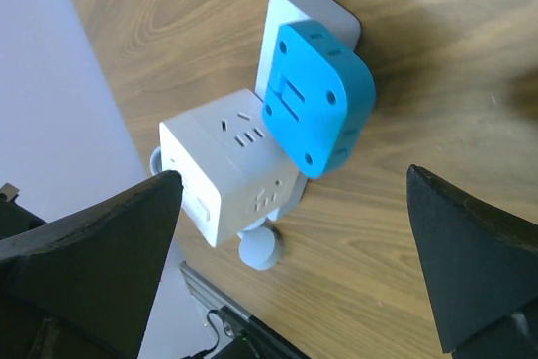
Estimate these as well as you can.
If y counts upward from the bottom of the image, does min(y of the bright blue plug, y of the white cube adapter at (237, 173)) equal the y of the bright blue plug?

no

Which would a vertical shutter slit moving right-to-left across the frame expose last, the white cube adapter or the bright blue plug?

the white cube adapter

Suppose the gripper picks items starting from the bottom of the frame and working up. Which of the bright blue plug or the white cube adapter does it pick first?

the white cube adapter

